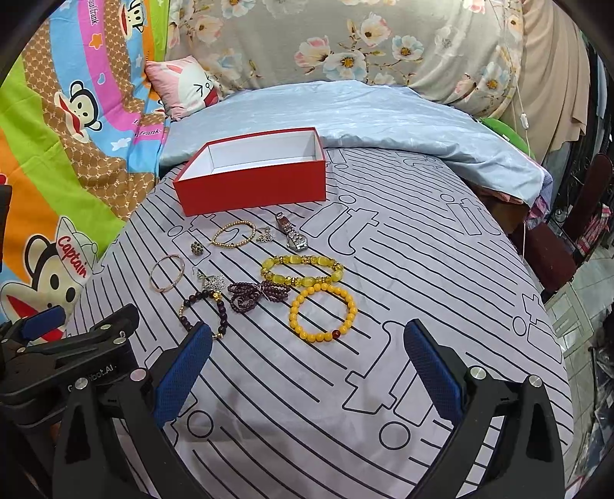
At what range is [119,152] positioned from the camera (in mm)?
417

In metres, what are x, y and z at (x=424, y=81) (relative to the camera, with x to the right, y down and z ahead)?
(0.596, -0.908, 0.863)

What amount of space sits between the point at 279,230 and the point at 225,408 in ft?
0.72

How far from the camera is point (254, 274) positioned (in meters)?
0.26

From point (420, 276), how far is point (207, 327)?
0.22 meters

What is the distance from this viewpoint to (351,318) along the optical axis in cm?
21.2

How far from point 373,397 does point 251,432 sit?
10.1 cm

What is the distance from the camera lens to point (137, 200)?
448 millimetres

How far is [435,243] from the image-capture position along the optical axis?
274 mm

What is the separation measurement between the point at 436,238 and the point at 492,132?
935mm

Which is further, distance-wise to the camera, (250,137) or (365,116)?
(365,116)

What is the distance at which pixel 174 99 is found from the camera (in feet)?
2.37

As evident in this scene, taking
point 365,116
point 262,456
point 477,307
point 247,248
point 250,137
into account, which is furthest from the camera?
point 365,116

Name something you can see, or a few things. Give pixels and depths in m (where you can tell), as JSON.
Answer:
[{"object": "orange bead bracelet", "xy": [323, 314]}, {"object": "pink pillow", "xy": [184, 85], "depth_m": 0.720}, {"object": "empty red box", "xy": [253, 188], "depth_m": 0.320}, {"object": "thin gold bangle", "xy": [167, 273]}, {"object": "light blue quilt", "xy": [365, 115], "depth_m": 0.601}, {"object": "yellow stone bracelet", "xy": [301, 271]}]

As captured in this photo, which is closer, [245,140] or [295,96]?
[245,140]

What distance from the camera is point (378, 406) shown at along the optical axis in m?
0.16

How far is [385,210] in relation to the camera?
12.76 inches

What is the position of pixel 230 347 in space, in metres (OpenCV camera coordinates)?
(-0.071, 0.082, 0.201)
